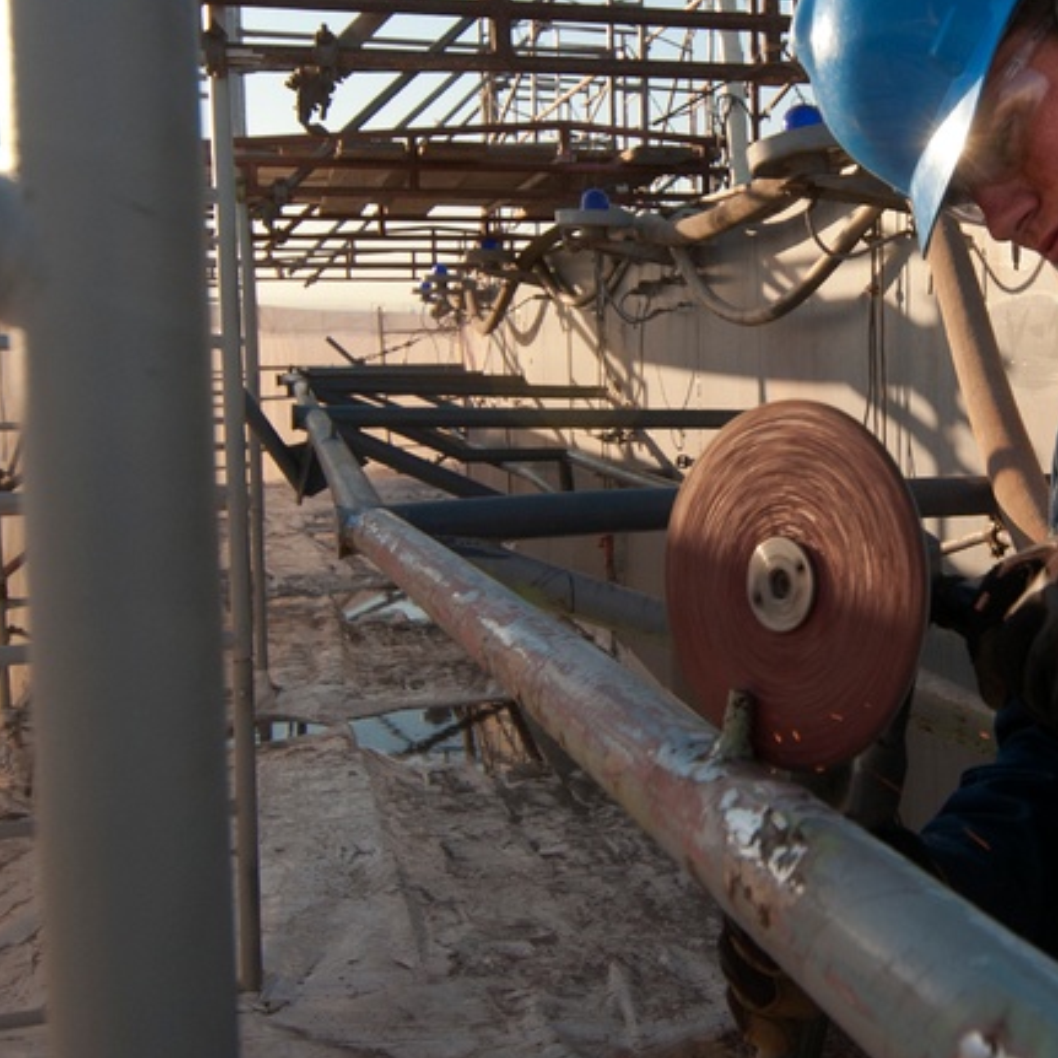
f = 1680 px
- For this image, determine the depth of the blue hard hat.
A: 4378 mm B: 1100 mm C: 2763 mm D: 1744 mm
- B
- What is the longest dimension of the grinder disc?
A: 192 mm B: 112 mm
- A
